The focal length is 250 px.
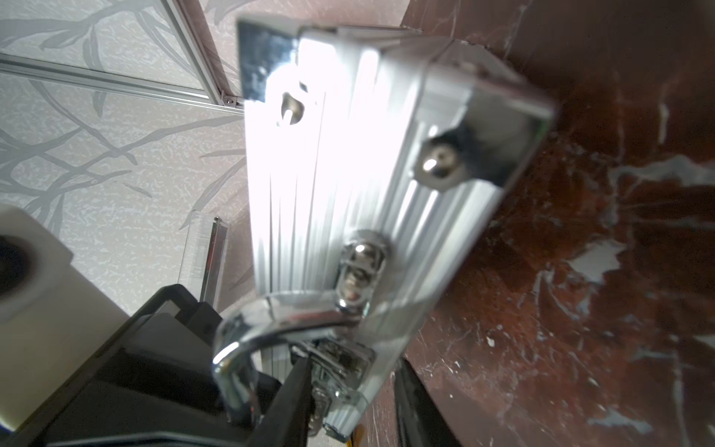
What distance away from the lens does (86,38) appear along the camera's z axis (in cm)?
53.8

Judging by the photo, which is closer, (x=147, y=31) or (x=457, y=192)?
(x=457, y=192)

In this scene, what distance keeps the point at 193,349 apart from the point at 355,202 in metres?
0.110

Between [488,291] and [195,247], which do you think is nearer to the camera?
[488,291]

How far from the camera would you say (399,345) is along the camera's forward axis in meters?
0.088

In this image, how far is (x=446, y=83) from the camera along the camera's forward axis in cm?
4.9

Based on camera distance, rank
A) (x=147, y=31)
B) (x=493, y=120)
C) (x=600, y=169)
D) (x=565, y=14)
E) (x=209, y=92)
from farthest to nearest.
1. (x=209, y=92)
2. (x=147, y=31)
3. (x=565, y=14)
4. (x=600, y=169)
5. (x=493, y=120)

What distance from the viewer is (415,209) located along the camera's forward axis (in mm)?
62

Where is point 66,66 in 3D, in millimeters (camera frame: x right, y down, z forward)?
(-706, -368, 624)

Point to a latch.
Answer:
[340,360]

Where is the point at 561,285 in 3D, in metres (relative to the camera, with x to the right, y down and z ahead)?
(0.102, 0.027, 0.121)

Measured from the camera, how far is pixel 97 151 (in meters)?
0.639

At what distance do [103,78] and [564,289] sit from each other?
97.4cm

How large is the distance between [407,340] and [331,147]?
0.212ft

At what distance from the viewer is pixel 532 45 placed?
150mm

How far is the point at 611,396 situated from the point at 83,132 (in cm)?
99.0

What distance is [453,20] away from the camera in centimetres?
24.4

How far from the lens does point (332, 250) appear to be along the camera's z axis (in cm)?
7.0
